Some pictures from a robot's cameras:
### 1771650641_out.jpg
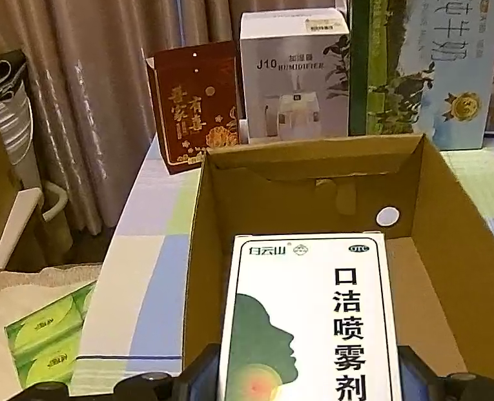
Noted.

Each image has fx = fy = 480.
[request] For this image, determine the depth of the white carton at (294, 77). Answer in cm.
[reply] ~59.0 cm
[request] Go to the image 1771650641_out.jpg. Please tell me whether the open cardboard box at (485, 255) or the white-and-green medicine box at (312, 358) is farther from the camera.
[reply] the open cardboard box
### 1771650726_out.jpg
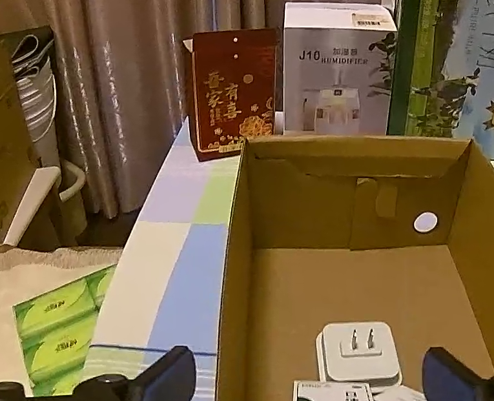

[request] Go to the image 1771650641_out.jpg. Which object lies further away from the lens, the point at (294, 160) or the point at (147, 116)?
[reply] the point at (147, 116)
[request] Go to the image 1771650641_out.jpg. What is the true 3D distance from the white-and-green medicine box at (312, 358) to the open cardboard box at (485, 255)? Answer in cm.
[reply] ~24.2 cm
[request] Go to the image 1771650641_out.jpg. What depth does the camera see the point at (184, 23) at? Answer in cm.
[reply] ~143.3 cm
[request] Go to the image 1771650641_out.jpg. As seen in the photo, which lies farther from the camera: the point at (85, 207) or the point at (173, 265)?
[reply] the point at (85, 207)
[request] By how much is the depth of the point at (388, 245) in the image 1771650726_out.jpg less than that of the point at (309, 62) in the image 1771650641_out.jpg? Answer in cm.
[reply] 9.9 cm
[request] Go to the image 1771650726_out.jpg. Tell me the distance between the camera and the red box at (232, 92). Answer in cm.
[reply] ~59.7 cm
